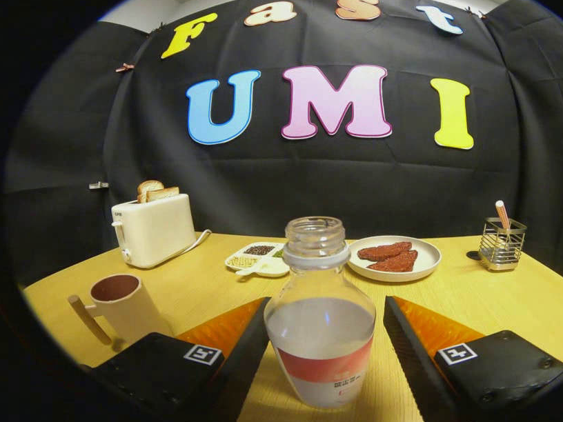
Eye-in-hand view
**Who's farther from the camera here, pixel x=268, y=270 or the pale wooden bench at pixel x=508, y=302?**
pixel x=268, y=270

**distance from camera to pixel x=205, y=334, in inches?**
3.8

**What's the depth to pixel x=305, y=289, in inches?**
4.1

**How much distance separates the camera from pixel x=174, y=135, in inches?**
31.4

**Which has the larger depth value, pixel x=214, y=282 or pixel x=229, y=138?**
pixel x=229, y=138

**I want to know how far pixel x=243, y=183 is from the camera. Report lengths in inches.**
29.5

